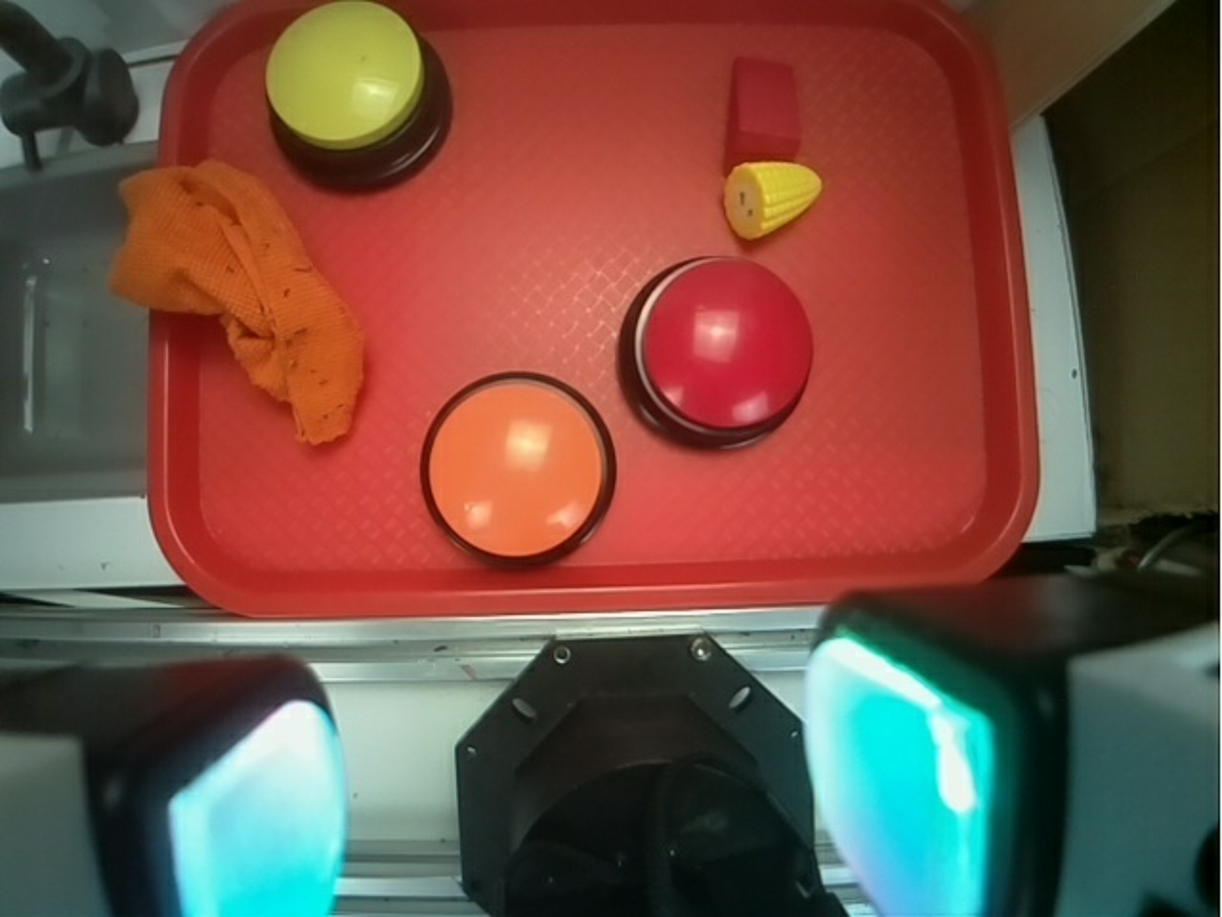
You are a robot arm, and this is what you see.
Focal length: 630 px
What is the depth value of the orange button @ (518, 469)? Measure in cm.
25.4 cm

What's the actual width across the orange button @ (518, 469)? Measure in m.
0.079 m

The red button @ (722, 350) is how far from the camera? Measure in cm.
25.7 cm

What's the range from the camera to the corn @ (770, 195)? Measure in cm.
26.3 cm

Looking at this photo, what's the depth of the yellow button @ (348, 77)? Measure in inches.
10.3 in

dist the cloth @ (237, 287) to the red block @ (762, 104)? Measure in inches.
9.3 in

